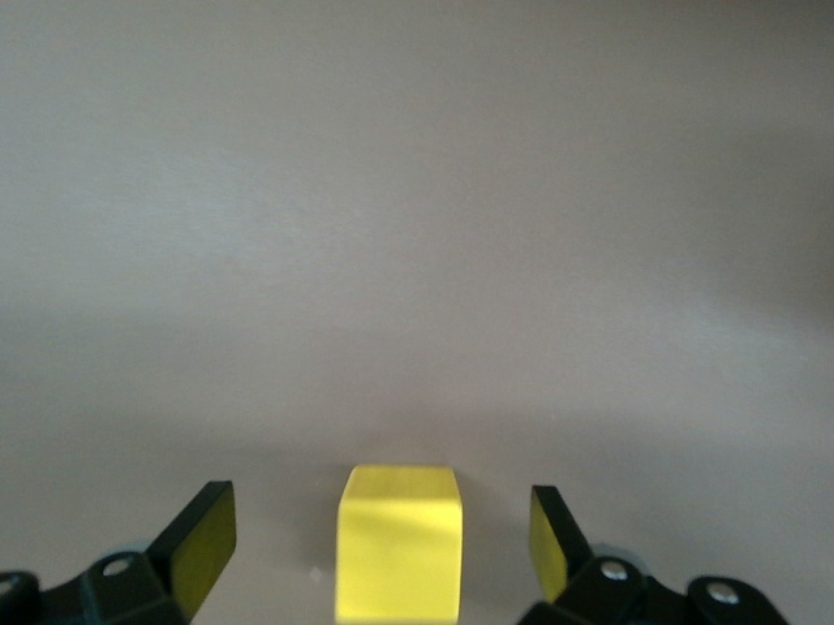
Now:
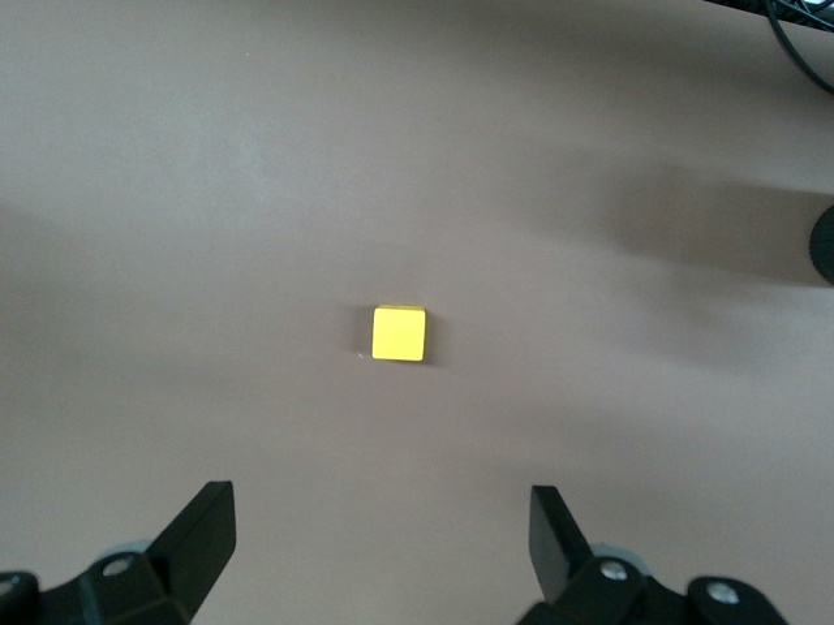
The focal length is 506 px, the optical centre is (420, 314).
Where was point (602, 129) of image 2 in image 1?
[815, 93]
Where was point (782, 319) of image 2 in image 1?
out of view
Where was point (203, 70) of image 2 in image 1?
out of view
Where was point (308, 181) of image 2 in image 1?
[206, 208]
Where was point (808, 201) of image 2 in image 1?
out of view
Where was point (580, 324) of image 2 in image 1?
[787, 499]
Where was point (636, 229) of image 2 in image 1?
out of view
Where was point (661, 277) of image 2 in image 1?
out of view
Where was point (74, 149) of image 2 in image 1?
out of view
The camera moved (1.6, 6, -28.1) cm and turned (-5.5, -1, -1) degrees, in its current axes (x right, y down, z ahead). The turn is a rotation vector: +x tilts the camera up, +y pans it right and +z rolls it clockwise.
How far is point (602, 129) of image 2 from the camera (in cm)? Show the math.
In image 1: (815, 93)
Lens distortion: small
With the camera's turn undone = (815, 93) rotated by (5.5, 1, 1) degrees = (854, 36)
Disparity in x = 854 - 602 = 252 px
Pixels from centre = 854 - 420 = 434 px
Depth = (focal length · move right - pixels from centre · move ahead) / disparity = (506 · 1.6 - 434 · (-28.1)) / 252 = (809.6 - (-12195.4)) / 252 = 13005 / 252 = 51.6 cm
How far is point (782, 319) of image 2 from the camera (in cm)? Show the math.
In image 1: out of view, so can't triangulate
Depth ≈ 52.7 cm
